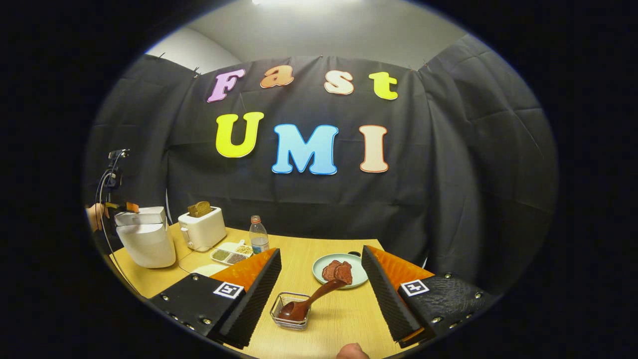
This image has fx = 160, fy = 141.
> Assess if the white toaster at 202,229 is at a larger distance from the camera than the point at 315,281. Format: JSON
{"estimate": true}
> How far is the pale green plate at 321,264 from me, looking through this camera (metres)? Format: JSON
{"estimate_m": 0.512}
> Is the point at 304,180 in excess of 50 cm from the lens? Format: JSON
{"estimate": true}
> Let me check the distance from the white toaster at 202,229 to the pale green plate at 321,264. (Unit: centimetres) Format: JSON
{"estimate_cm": 50.7}
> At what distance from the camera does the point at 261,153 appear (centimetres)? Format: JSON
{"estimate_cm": 89.4}
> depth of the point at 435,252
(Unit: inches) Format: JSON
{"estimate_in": 23.2}
